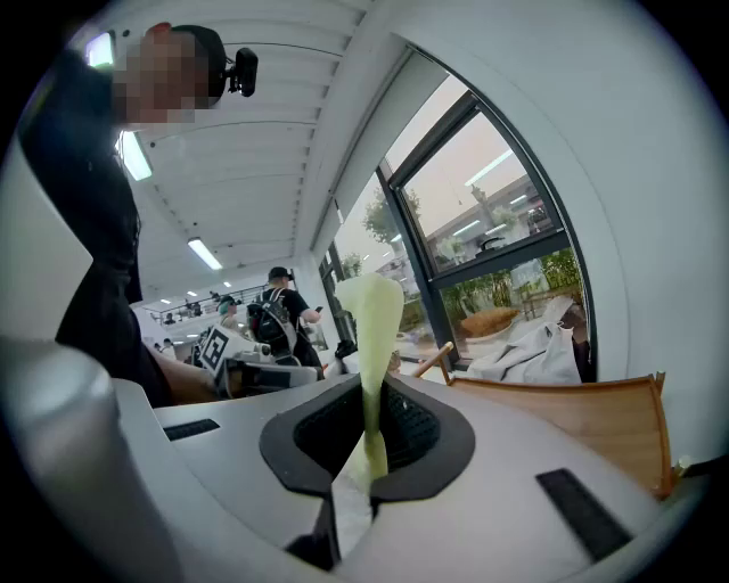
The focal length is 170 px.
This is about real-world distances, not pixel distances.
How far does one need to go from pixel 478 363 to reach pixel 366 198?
5.550ft

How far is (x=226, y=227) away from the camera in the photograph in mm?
2167

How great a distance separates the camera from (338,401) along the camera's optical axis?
0.077m

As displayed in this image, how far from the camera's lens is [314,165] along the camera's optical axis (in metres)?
1.675

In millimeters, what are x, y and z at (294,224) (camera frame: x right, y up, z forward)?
(-1444, 1225, 2897)

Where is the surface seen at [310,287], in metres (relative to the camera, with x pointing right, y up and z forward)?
(-1.358, 0.079, 3.619)

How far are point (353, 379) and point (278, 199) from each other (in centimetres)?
285.2

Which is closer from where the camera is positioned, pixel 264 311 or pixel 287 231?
pixel 264 311

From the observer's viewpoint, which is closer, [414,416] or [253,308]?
[414,416]

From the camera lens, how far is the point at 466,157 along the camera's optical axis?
2.400 ft

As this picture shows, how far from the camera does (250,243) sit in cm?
284.5

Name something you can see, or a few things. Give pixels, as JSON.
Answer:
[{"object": "cloth", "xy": [370, 343]}]

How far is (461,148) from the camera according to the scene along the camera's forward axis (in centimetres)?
72.8

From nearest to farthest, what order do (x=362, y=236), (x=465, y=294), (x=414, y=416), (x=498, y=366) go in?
(x=414, y=416) → (x=498, y=366) → (x=465, y=294) → (x=362, y=236)

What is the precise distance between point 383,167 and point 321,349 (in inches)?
131.27

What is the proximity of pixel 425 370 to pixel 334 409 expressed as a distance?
0.560 meters

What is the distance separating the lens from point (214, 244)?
239.1 centimetres

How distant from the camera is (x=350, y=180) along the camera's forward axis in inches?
63.73
